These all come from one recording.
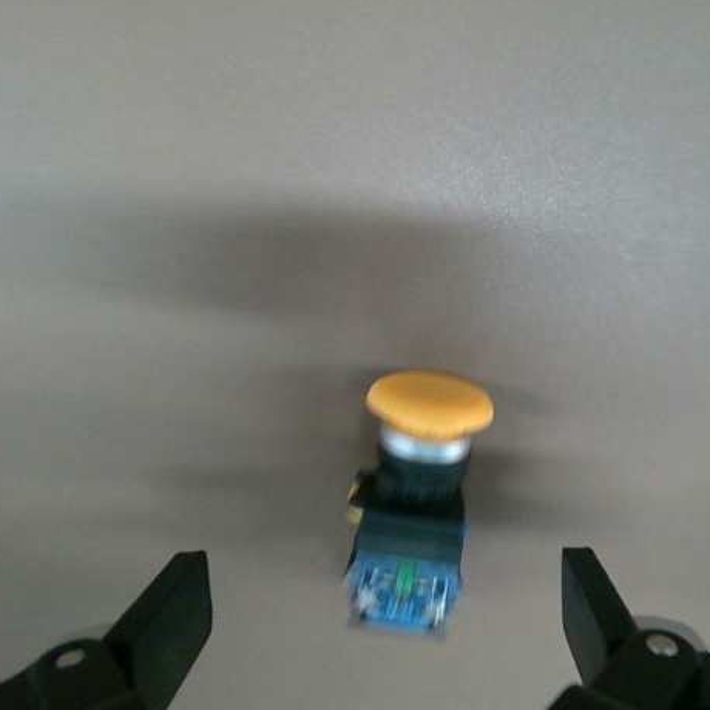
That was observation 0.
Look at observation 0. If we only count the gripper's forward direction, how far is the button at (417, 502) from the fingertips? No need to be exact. roughly 3cm
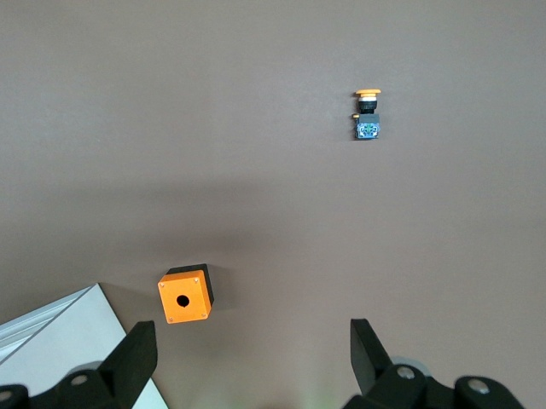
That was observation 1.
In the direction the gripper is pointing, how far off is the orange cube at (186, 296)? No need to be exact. roughly 40cm
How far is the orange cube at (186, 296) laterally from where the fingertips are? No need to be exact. left 14cm
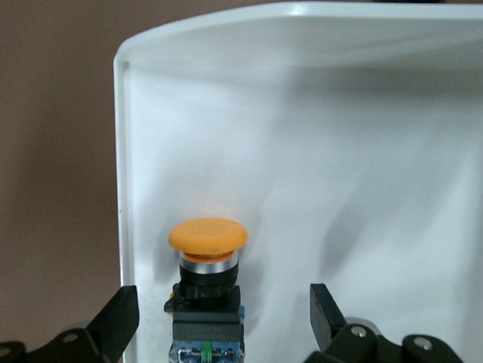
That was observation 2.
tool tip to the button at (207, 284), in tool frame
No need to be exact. left 1cm, up 0cm, forward 0cm
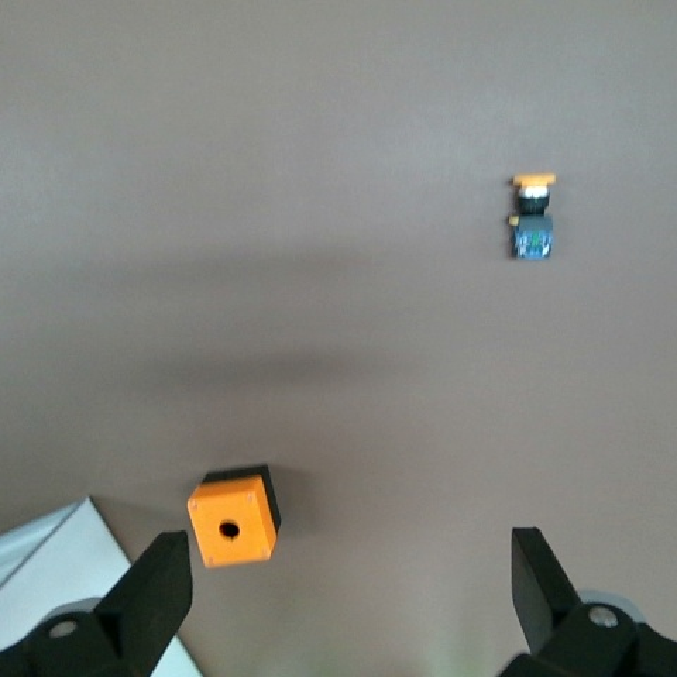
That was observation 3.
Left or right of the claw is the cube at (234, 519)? left
